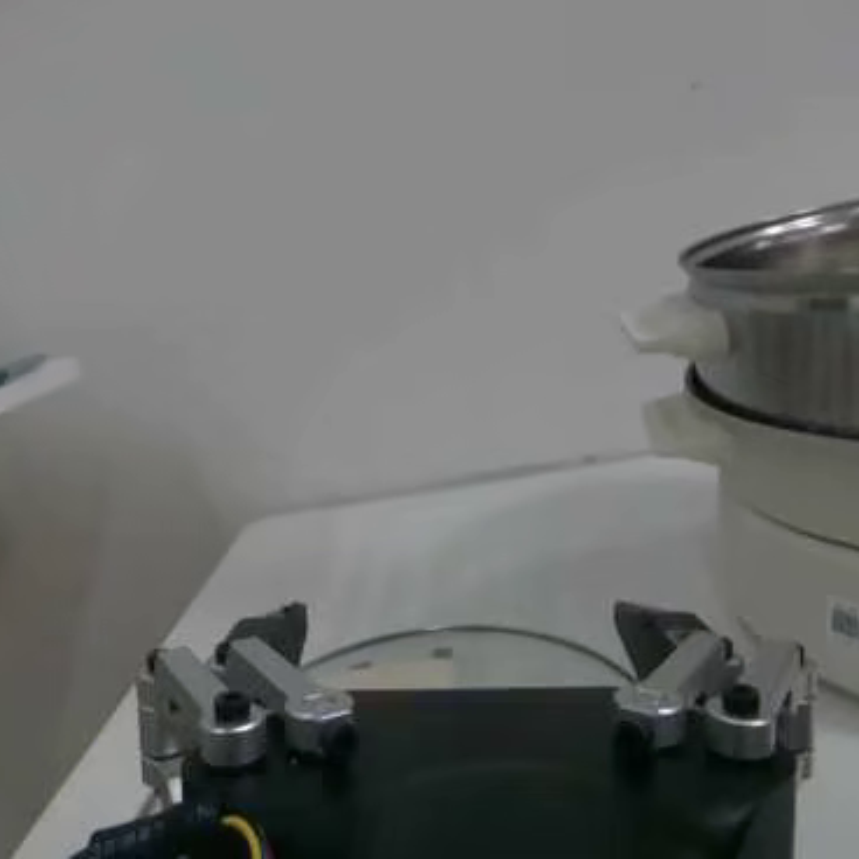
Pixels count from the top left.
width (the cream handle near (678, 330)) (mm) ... 48
